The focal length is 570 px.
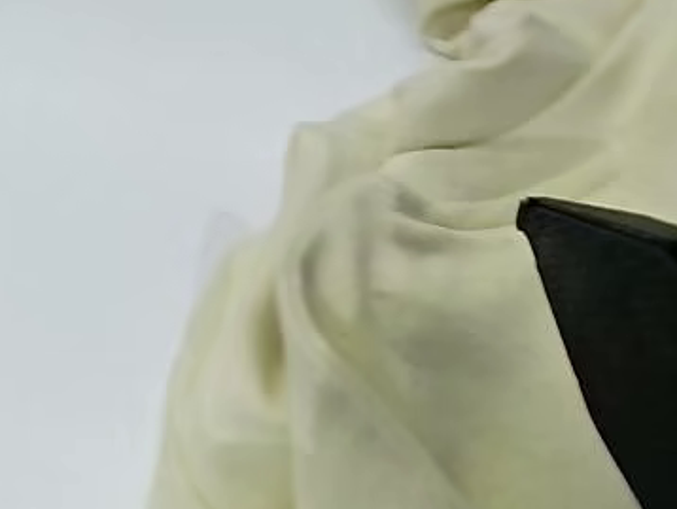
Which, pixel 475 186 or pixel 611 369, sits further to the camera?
pixel 475 186

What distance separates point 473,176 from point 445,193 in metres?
0.012

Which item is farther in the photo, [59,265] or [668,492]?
[59,265]

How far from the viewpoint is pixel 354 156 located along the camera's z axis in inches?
7.53

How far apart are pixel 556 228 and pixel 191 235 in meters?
0.132

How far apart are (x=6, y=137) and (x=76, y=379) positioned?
105 mm

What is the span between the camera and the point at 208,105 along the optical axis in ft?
0.703

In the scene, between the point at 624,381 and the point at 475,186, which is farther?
the point at 475,186

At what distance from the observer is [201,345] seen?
0.177 meters

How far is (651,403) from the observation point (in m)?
0.074

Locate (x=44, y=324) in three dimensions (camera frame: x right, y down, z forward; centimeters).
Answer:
(-10.0, 2.4, 18.8)

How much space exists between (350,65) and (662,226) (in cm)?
15.9

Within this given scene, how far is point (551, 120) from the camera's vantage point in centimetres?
19.3

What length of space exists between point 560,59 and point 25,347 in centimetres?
20.3

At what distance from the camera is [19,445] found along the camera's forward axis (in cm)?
17.4

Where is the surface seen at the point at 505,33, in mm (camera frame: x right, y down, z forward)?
(57, -75, 195)

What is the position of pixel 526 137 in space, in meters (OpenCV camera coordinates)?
(0.061, -0.039, 0.192)

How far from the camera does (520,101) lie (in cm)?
19.3

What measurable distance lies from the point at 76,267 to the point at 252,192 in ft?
0.220

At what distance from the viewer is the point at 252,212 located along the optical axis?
7.67 inches

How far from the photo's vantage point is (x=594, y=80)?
194 mm
